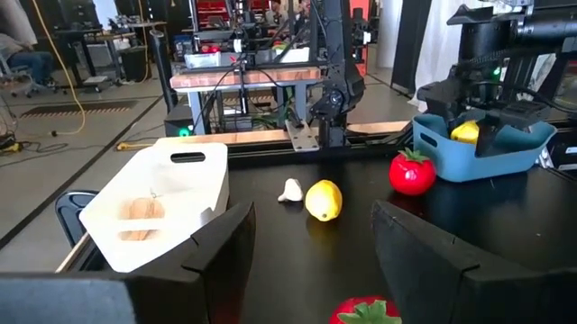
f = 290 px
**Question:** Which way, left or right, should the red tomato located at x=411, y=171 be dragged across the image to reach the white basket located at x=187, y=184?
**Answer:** Left

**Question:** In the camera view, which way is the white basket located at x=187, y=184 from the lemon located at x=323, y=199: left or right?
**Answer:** Left

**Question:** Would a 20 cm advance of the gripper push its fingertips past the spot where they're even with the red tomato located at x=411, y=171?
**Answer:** No

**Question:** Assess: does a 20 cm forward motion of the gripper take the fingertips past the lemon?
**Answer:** No

